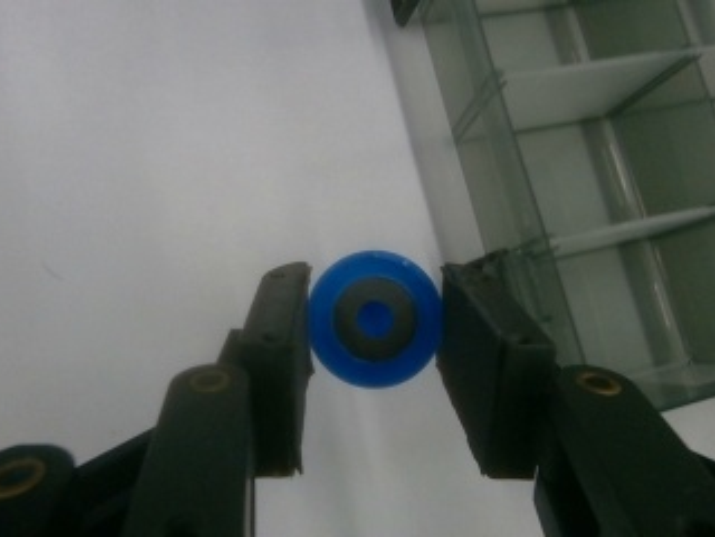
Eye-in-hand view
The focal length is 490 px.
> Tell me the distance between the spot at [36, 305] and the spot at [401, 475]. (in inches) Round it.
Approx. 5 in.
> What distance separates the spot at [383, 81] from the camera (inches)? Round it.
Approx. 7 in.
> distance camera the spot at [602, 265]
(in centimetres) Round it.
Approx. 18 cm.
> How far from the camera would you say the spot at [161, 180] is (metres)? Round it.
Approx. 0.16 m.
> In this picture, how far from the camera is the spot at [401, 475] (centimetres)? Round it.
Approx. 16 cm.
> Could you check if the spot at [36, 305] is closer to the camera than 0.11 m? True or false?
False.
